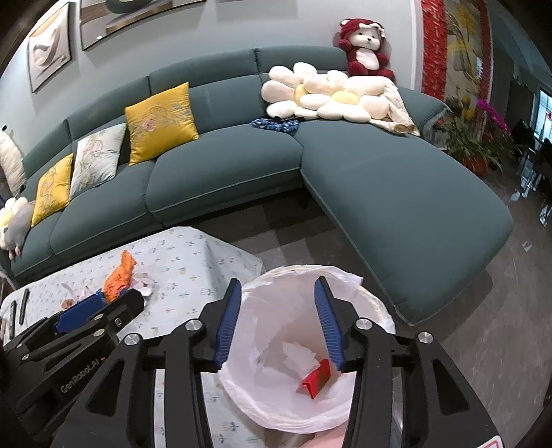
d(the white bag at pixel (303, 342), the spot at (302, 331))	2.5 cm.
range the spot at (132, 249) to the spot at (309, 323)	45.8 cm.
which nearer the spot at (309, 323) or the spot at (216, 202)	The spot at (309, 323).
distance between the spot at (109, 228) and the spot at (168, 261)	61.1 cm.
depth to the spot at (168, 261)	41.6 cm.
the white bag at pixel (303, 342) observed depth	40.1 cm.
